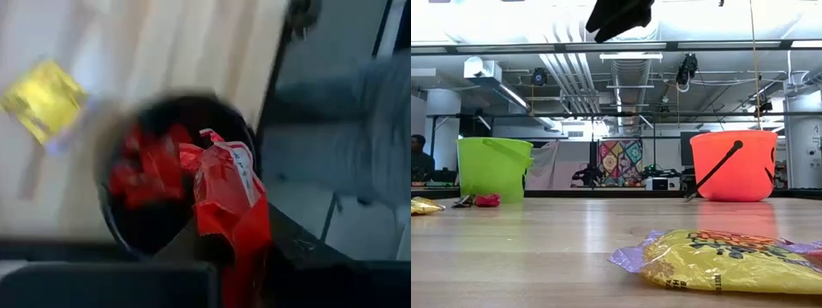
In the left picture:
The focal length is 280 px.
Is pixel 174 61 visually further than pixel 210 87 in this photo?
No

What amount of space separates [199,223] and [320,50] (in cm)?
203.4

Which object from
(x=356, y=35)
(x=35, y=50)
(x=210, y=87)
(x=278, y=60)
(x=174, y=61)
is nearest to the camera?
(x=35, y=50)

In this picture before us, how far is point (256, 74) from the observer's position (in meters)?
0.469

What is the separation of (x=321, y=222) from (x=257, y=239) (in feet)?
7.306

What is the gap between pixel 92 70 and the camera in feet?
1.102

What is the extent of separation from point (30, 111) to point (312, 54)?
72.34 inches

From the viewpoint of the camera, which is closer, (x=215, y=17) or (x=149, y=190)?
(x=149, y=190)

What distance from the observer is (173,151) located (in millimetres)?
351

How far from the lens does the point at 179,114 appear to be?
1.055 feet

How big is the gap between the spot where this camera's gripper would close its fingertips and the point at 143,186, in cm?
26.5

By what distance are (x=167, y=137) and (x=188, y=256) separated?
290 millimetres

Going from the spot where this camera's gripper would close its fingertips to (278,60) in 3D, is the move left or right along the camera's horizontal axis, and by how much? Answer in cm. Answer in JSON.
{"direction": "right", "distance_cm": 11.8}

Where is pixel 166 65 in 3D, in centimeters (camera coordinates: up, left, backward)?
(12.2, 5.3, -38.4)

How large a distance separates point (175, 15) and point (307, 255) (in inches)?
15.30

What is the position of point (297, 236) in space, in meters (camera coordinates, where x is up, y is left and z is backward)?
(-0.021, -0.023, -0.069)

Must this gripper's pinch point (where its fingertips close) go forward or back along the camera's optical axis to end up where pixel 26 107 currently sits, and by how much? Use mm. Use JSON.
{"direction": "forward", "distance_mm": 183}

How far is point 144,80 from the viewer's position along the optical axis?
371 mm

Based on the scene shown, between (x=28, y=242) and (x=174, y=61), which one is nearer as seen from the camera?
(x=28, y=242)

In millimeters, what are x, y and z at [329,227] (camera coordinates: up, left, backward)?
(-534, -904, -1997)

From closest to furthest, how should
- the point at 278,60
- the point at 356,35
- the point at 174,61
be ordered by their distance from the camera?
the point at 174,61 → the point at 278,60 → the point at 356,35

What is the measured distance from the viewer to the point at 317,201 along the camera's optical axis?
200.3cm

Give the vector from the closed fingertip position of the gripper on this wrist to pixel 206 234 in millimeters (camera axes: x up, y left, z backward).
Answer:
(-1, 11, 37)

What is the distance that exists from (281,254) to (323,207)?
220.0cm

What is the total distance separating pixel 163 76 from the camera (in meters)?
0.384

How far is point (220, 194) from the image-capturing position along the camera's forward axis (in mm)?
86

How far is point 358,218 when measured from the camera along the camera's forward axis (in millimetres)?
2103
